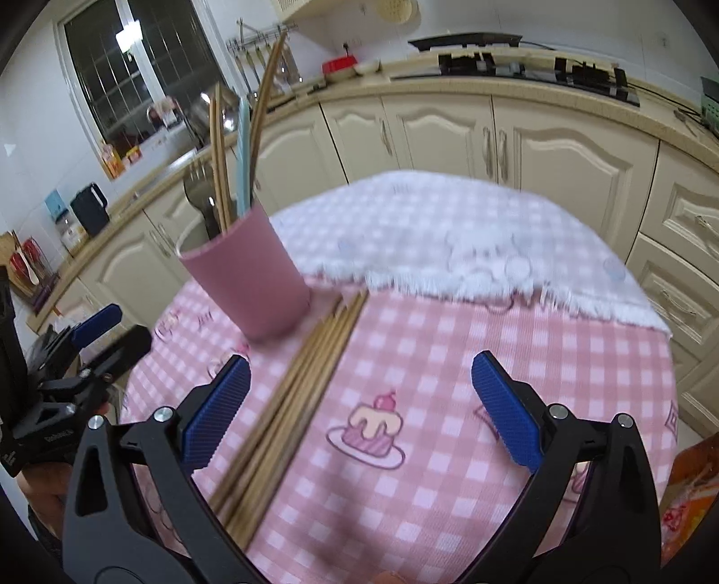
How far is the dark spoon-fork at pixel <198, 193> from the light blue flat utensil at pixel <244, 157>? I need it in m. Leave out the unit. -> 0.078
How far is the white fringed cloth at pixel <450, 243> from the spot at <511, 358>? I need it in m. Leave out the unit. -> 0.128
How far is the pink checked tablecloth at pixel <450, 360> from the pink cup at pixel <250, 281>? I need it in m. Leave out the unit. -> 0.158
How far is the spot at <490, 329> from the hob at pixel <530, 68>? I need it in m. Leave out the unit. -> 0.815
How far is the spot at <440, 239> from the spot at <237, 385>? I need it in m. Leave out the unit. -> 0.227
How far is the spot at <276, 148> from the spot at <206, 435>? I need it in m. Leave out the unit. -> 1.186
